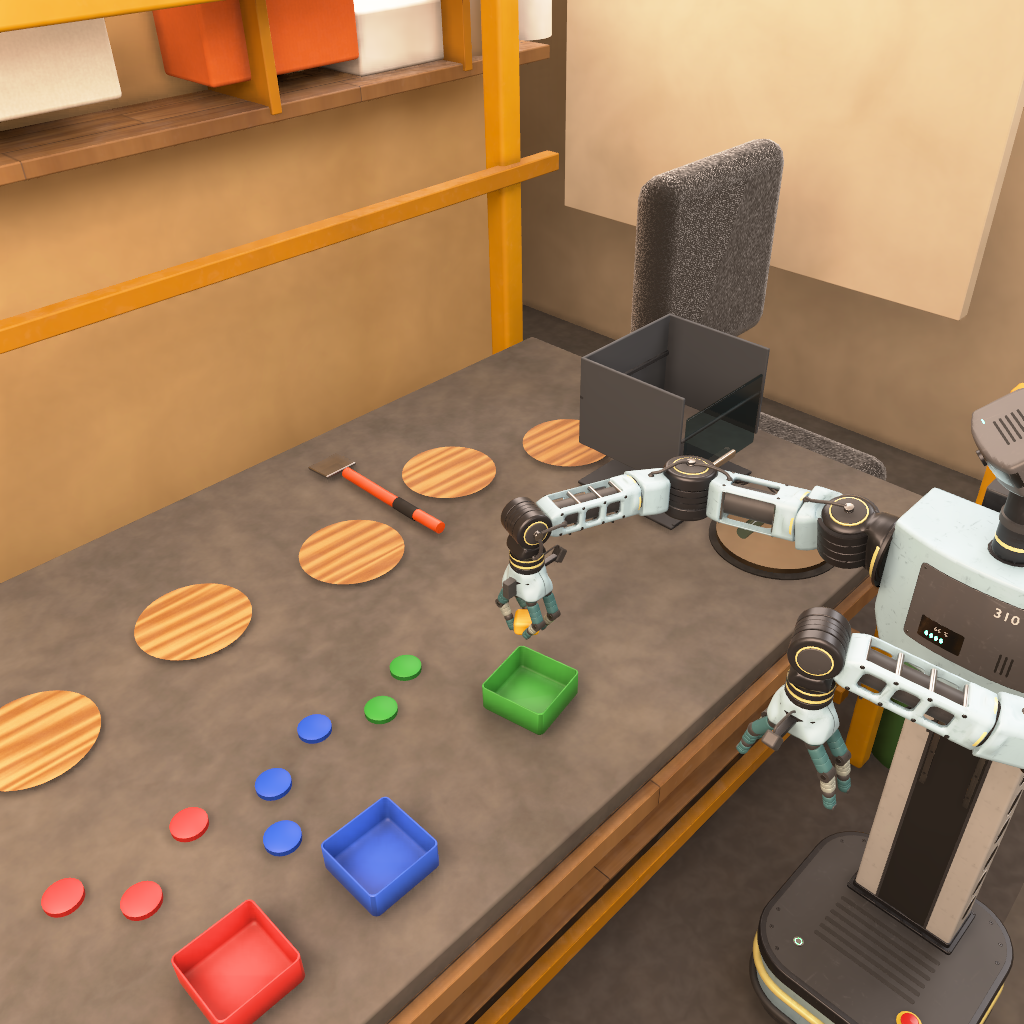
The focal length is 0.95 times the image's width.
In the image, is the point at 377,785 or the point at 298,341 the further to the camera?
the point at 298,341

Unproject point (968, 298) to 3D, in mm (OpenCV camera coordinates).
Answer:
(1361, -637, 2907)

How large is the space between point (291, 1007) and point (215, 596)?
0.910m

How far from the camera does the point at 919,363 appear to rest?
12.487 ft

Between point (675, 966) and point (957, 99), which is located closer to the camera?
point (675, 966)

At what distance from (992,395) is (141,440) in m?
3.002

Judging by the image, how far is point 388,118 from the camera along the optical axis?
9.866 feet

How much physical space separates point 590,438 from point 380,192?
1.347m

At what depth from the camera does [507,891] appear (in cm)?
146.5

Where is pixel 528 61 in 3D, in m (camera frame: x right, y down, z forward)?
(0.050, -1.360, 2.943)

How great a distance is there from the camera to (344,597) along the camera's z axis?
2.021 metres

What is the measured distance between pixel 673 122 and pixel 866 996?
269.3 cm

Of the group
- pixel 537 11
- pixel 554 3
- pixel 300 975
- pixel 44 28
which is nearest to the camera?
pixel 300 975

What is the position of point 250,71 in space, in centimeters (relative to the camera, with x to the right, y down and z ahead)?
(-64.2, -108.1, 239.2)

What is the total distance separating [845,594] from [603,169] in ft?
7.138

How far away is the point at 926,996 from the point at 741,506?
110.4 centimetres

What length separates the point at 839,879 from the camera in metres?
2.144

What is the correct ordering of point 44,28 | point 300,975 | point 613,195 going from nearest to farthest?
point 300,975
point 44,28
point 613,195

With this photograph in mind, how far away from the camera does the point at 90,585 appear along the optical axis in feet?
6.787

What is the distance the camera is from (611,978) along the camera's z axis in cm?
222.4

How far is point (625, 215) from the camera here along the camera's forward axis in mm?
3657

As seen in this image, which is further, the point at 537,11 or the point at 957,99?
the point at 537,11

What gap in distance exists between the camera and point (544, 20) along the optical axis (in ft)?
10.109
